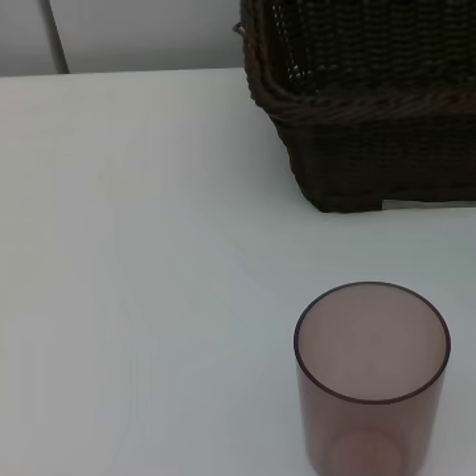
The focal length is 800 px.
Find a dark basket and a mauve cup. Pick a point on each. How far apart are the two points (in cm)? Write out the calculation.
Dark basket: at (396, 99), depth: about 46.7 cm
Mauve cup: at (372, 343), depth: about 39.9 cm
Offset in the image plane: about 14.0 cm
Depth offset = 46.7 - 39.9 = 6.8 cm
Distance = sqrt(offset in the image plane^2 + depth offset^2) = sqrt(14.0^2 + 6.8^2) = 15.6 cm
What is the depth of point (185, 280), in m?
0.507
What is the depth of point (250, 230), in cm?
53.8
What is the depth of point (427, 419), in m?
0.367
